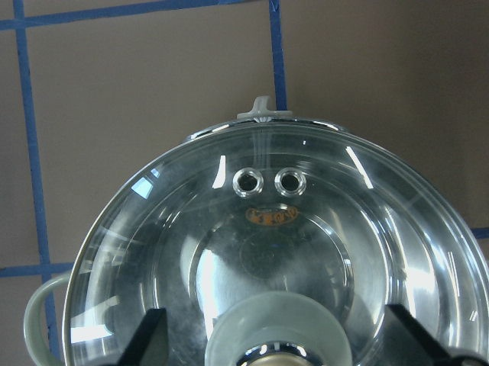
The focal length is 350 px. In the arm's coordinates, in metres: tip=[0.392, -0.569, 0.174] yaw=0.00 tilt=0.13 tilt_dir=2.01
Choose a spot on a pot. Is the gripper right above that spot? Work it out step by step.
Pot: pixel (277, 228)
Spot straight below the gripper: (272, 308)
Error right in the image: about 0.006 m
Error up in the image: about 0.028 m
Image right, in the arm's axes = (cos(yaw), sin(yaw)) = (cos(0.00), sin(0.00)) = (1.000, 0.000)
Image up, in the arm's axes = (-sin(yaw), cos(yaw)) = (0.000, 1.000)
Move = error right * image right + error up * image up = 0.006 * (1.000, 0.000) + 0.028 * (0.000, 1.000) = (0.006, 0.028) m
Target = tip + move = (0.392, -0.569) + (0.006, 0.028) = (0.398, -0.541) m
Distance to move = sqrt(0.006^2 + 0.028^2) = 0.029 m
Lined up (within 0.02 m)? 0.029 >= 0.02, so no
